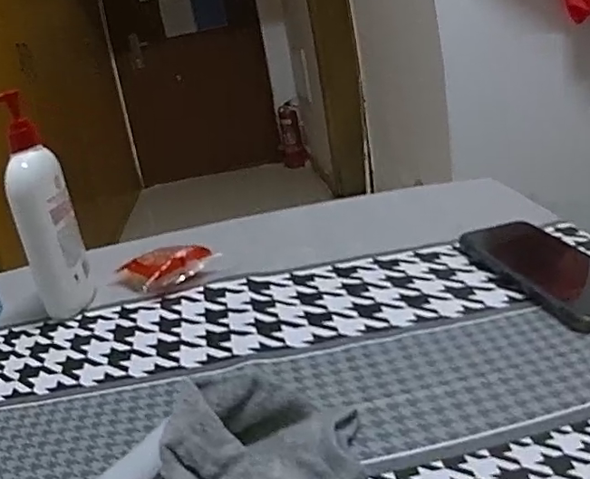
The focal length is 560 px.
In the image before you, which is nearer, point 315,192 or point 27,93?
point 27,93

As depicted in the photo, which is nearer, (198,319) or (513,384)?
(513,384)

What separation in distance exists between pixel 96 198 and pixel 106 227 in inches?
6.86

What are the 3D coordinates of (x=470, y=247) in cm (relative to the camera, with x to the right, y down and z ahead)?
(14.5, 0.4, 44.4)

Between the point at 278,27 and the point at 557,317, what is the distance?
3.742 m

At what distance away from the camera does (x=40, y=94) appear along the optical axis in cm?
204.0

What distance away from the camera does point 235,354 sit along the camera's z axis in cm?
35.8

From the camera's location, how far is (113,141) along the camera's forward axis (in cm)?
330.9

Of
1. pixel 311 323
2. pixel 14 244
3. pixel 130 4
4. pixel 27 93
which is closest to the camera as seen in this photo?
pixel 311 323

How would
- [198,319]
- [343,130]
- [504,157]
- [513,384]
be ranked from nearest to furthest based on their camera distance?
[513,384] < [198,319] < [504,157] < [343,130]

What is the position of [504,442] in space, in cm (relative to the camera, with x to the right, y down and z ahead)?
(10.7, 9.6, 24.9)

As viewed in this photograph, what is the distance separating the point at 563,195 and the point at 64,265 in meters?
1.438

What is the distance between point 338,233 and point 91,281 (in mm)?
235

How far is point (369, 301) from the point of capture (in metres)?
0.402

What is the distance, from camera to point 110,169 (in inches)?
121.49

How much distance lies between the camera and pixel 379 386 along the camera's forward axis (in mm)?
306

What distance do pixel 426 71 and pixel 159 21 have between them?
2730 millimetres

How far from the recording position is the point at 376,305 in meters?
0.394

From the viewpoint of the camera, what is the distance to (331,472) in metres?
0.234

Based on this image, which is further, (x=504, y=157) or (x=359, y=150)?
(x=359, y=150)

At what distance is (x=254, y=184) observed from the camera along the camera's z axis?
143.24 inches

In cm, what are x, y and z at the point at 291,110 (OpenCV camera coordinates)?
(-1.4, -90.8, 381.9)

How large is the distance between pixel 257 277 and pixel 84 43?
2975mm
